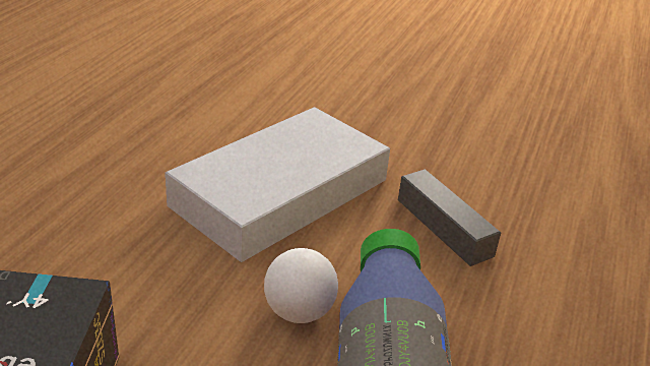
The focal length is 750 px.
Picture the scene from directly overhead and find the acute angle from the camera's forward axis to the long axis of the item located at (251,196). Approx. 41 degrees
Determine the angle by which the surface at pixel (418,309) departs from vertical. Approx. 71 degrees
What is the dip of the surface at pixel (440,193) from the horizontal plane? Approx. 0 degrees
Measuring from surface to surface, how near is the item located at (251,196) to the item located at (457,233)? Approx. 0.7 in
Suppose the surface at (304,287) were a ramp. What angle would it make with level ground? Approx. 50 degrees
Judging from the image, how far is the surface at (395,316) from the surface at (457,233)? Approx. 4.6 in
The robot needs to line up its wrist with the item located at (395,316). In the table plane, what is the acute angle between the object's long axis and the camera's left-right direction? Approx. 87 degrees
